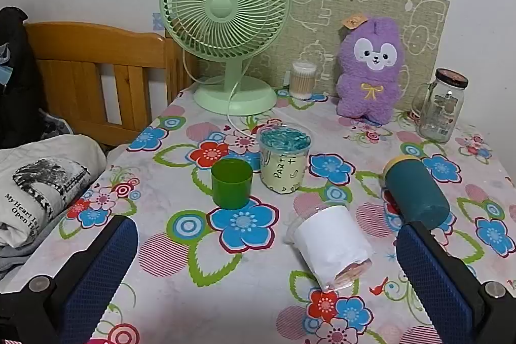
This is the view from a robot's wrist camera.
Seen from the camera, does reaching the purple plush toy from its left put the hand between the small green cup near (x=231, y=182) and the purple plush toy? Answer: yes
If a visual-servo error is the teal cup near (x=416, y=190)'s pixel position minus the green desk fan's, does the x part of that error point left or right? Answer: right
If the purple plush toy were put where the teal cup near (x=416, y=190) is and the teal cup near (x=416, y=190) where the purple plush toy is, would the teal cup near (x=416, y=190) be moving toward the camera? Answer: no
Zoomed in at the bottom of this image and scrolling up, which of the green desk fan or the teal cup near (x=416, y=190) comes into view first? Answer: the teal cup
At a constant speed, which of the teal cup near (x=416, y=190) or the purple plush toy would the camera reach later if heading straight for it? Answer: the purple plush toy
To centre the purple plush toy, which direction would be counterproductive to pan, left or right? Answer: left
